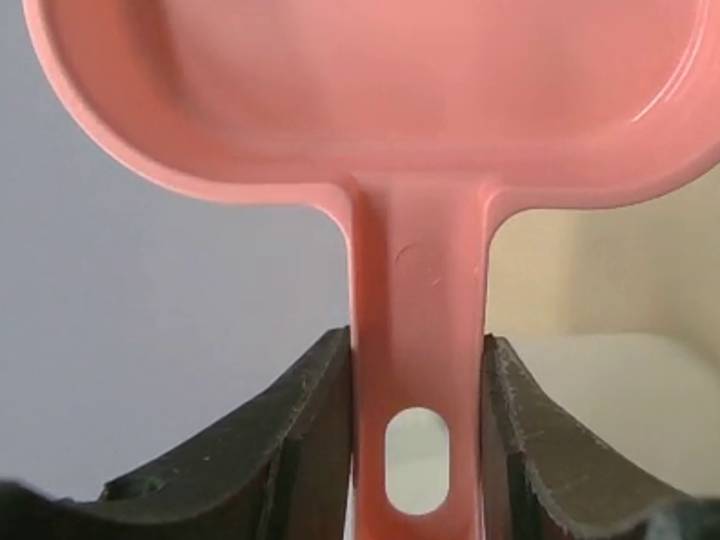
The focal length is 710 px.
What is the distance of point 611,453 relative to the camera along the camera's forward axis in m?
0.084

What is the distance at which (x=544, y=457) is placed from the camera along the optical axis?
83 millimetres

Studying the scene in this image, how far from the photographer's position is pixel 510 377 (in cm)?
11.3

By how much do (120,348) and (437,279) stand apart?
0.480 meters

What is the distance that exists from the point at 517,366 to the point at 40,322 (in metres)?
0.487

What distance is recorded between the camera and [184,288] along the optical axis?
59.2cm

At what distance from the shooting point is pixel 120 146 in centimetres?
13.4

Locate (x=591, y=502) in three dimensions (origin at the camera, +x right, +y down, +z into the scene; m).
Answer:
(0.022, 0.022, 0.067)

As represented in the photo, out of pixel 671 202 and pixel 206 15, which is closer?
pixel 206 15

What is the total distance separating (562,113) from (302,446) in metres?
0.096

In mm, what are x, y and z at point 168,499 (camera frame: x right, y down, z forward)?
(-18, 22, 73)

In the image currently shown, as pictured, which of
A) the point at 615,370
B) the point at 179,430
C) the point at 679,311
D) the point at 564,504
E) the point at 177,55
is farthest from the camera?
the point at 179,430

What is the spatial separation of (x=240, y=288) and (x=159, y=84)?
472 millimetres

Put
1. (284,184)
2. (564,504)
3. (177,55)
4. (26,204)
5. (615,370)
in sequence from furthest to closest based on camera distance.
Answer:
(26,204) > (615,370) > (177,55) > (284,184) > (564,504)

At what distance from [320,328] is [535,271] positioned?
0.686ft

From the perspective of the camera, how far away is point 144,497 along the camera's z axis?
0.073m

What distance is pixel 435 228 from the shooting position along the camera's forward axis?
0.443 ft

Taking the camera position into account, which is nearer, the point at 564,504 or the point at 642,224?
the point at 564,504

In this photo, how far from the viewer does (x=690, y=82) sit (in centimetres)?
14.2

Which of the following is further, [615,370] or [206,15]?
[615,370]

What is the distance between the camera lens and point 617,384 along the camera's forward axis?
1.211 feet

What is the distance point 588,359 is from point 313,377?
0.994ft

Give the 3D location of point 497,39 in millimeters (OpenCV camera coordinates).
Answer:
(29, -49, 146)
